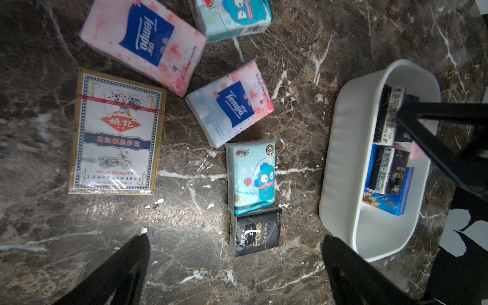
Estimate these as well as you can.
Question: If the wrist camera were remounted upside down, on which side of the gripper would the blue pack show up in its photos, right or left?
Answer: left

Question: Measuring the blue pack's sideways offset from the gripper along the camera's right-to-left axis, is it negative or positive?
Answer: negative

